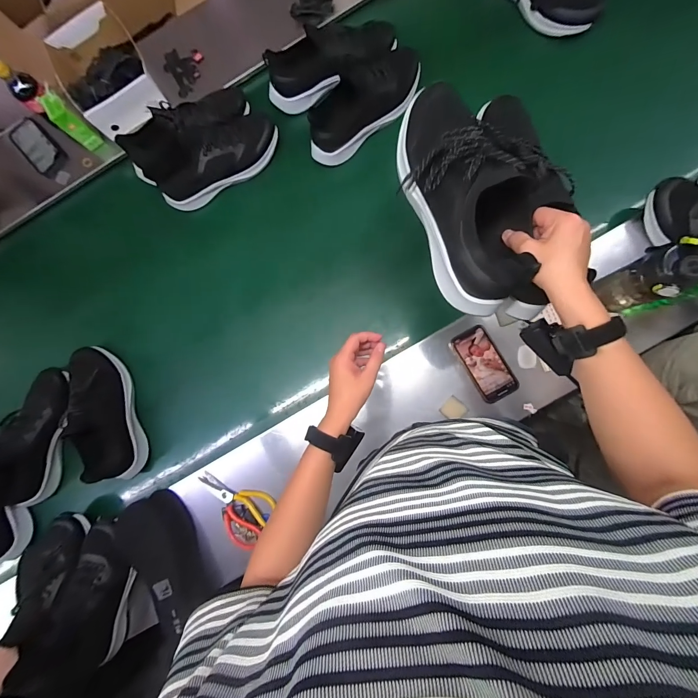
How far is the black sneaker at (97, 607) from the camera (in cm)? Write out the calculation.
Edges: (106, 521), (81, 675)
True size across the view: about 31.2 cm
Size in the image = sqrt((106 - 81)^2 + (675 - 521)^2) = 156 px
Focal length: about 330 px
Depth = focal length * true size / size in the image = 330 * 31.2 / 156 = 66.0 cm
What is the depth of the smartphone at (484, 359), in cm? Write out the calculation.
Edges: (465, 331), (505, 397)
True size across the view: about 15.9 cm
Size in the image = sqrt((505 - 465)^2 + (397 - 331)^2) = 77 px
Depth = focal length * true size / size in the image = 330 * 15.9 / 77 = 68.1 cm
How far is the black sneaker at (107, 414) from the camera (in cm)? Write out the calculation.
Edges: (82, 347), (117, 478)
True size across the view: about 29.5 cm
Size in the image = sqrt((117 - 82)^2 + (478 - 347)^2) = 136 px
Depth = focal length * true size / size in the image = 330 * 29.5 / 136 = 71.6 cm
